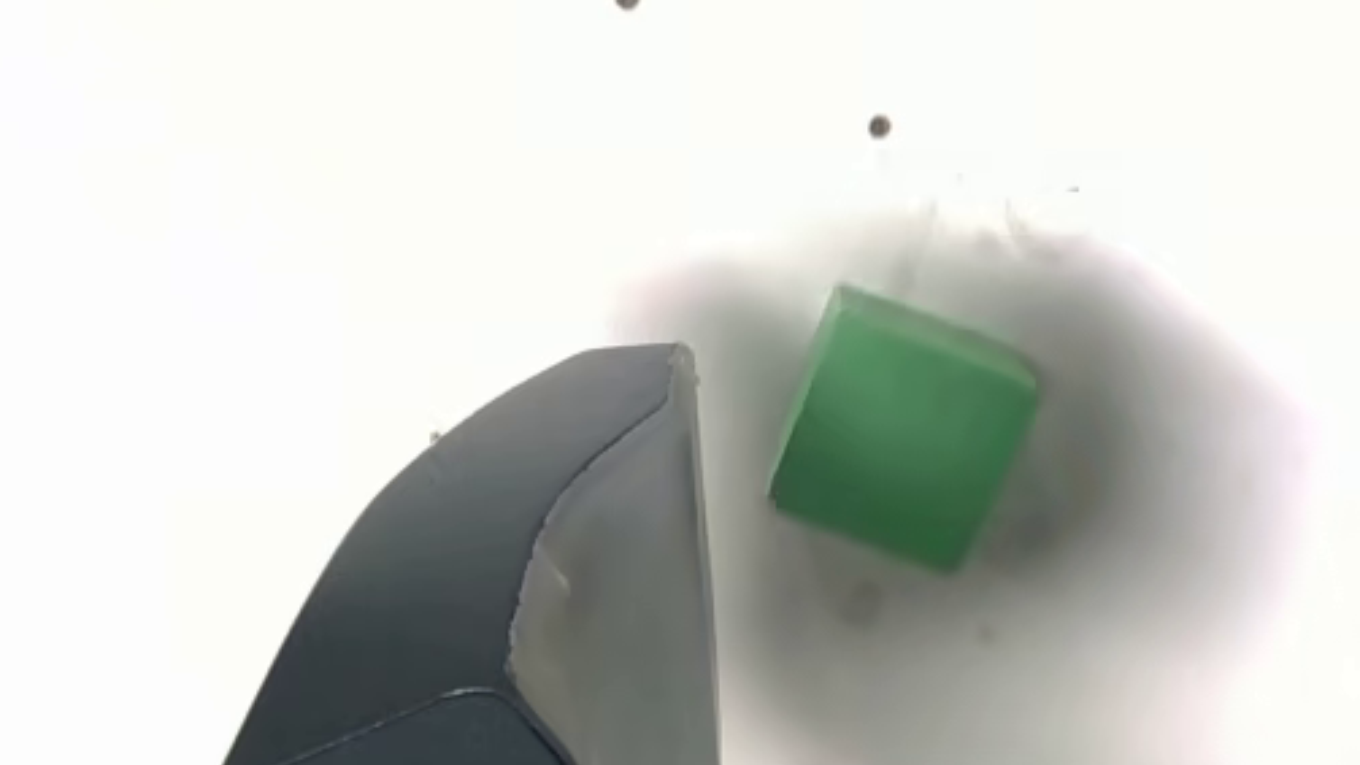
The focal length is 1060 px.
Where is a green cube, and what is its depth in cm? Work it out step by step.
Position in the image: (901, 425)
Edges: (803, 394), (1006, 470)
Size in pixels = sqrt((1006 - 803)^2 + (470 - 394)^2) = 217 px
Physical size: about 4.1 cm
Distance = focal length * physical size / size in pixels = 1060 * 4.1 / 217 = 20.0 cm
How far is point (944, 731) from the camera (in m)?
0.258
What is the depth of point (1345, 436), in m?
0.225
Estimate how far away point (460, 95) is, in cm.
22.8
